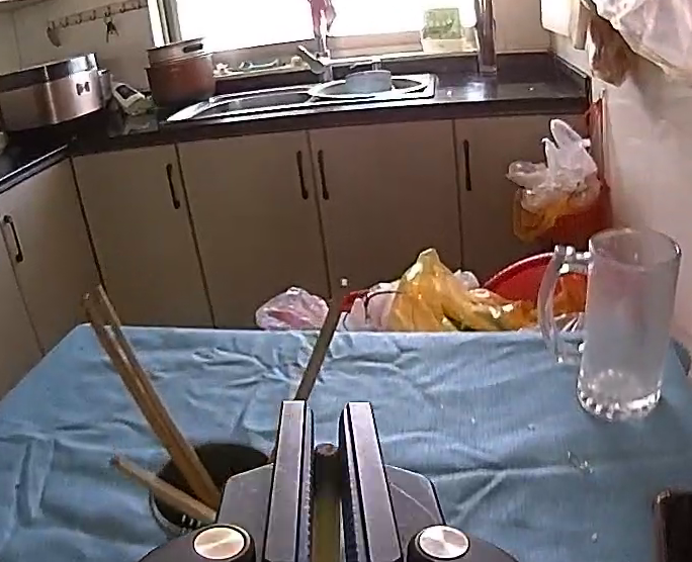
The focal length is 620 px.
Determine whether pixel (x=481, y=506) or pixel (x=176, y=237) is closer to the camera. Pixel (x=481, y=506)
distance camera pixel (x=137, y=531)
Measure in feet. About 1.4 feet
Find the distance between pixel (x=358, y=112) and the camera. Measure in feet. About 4.9 feet
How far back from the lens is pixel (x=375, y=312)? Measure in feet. About 3.4 feet
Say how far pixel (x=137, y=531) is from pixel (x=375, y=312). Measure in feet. About 2.1 feet
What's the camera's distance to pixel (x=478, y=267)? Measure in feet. About 5.3 feet
